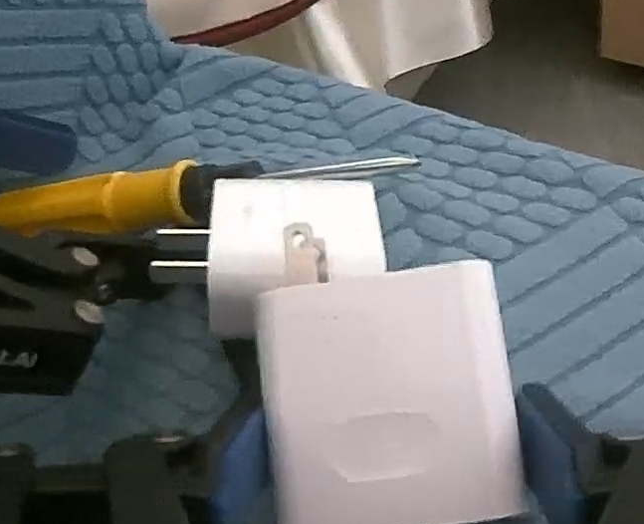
Seen from the camera, the point at column 481, row 141 lies at a depth of 24.1 cm.
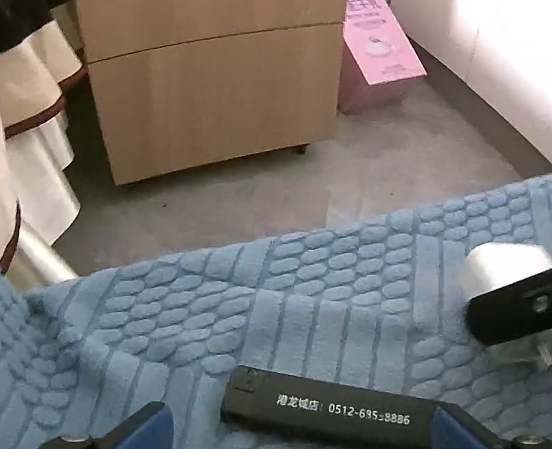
Seen from the camera, the point at column 316, row 339 lies at a depth of 20.5 cm.
